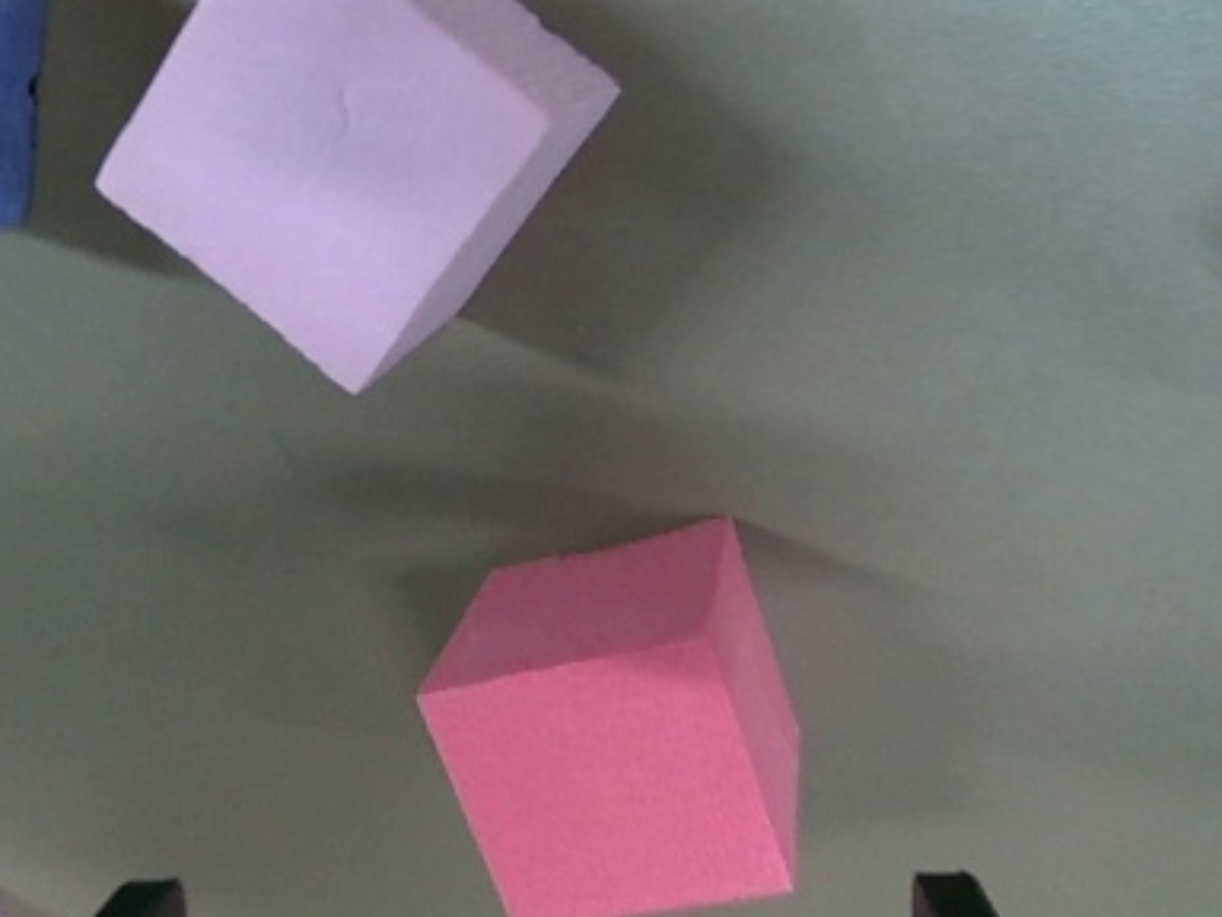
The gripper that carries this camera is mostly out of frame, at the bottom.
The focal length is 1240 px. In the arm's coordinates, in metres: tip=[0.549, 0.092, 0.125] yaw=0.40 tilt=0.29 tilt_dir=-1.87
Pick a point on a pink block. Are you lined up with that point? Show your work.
Pink block: pixel (609, 714)
Going straight down, the gripper lands at: (648, 630)
Offset right in the image ≈ -0.006 m
Offset up in the image ≈ -0.014 m
Image right, in the arm's axes = (cos(yaw), sin(yaw)) = (cos(0.40), sin(0.40)) = (0.921, 0.389)
Image up, in the arm's axes = (-sin(yaw), cos(yaw)) = (-0.389, 0.921)
Move = offset right * image right + offset up * image up = -0.006 * (0.921, 0.389) + (-0.014) * (-0.389, 0.921) = (0.000, -0.015) m
Target = tip + move = (0.549, 0.092) + (0.000, -0.015) = (0.549, 0.077) m
Length of the move = sqrt(0.000^2 + (-0.015)^2) = 0.015 m
Lined up (within 0.02 m)? 0.015 < 0.02, so yes
